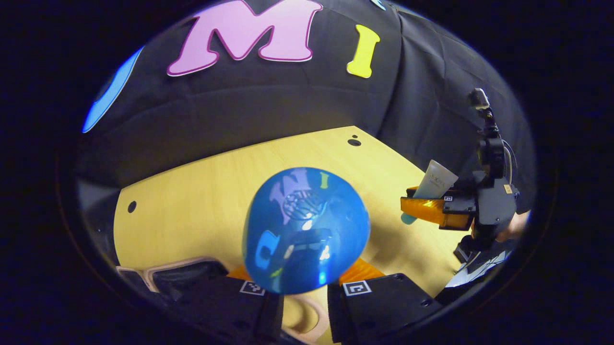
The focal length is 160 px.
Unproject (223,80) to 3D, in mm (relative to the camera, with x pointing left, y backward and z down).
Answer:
(208, -256, -258)

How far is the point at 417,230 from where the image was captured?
0.993 ft

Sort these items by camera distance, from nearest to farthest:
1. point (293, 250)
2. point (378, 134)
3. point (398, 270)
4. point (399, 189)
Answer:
point (293, 250) → point (398, 270) → point (399, 189) → point (378, 134)

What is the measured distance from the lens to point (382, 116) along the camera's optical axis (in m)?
0.747

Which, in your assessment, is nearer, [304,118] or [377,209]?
[377,209]

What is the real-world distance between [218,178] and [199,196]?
8.1cm

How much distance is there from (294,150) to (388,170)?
32.6 cm

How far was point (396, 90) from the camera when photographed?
0.645m

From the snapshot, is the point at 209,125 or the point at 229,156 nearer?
the point at 209,125

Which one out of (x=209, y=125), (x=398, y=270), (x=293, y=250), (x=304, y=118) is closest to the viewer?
(x=293, y=250)

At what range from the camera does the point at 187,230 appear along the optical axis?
0.245 meters

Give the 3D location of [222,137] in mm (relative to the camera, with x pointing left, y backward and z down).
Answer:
(262, -397, -129)

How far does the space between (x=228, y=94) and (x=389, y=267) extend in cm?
58.1

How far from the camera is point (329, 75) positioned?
1.317ft

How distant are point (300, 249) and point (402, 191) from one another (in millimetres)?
445

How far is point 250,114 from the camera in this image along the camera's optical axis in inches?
15.34

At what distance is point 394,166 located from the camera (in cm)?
50.4

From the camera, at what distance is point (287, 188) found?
8.2cm

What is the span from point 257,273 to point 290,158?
42.9 centimetres

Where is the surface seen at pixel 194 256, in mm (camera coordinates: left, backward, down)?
(233, -204, 184)

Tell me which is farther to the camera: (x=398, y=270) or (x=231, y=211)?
(x=231, y=211)

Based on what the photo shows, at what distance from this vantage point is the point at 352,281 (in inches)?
2.74

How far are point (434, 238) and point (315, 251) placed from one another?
0.424 metres
